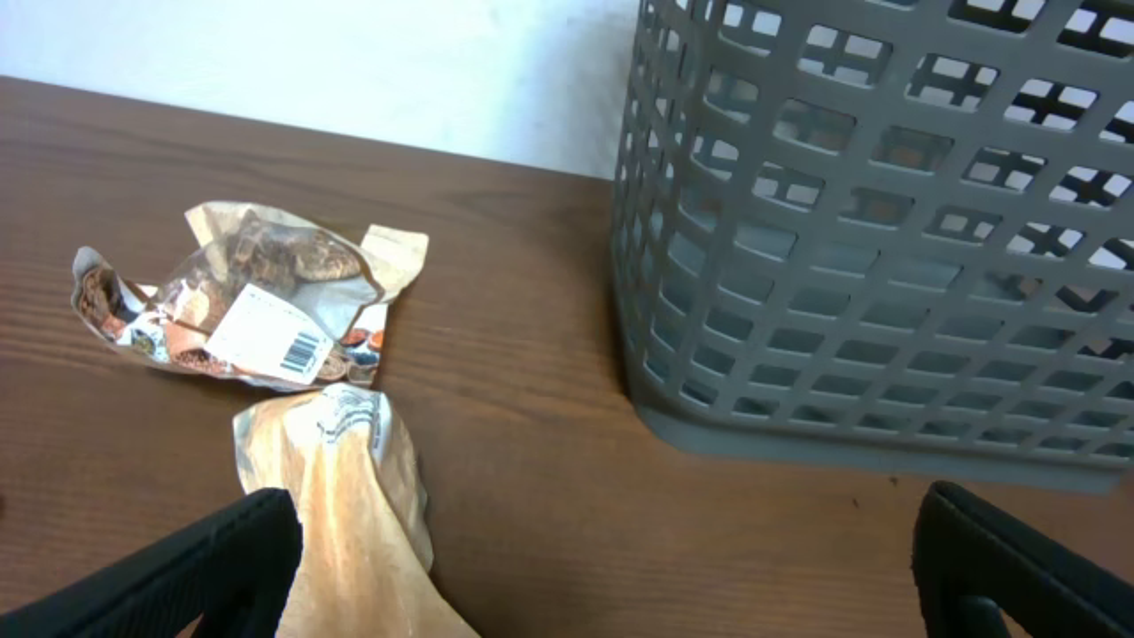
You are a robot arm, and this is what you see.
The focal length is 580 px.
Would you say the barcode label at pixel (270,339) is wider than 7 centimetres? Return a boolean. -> False
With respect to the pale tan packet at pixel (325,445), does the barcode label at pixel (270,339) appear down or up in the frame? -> Up.
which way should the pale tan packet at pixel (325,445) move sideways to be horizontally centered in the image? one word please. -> Right.
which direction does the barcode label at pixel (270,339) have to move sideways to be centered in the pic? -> Right.
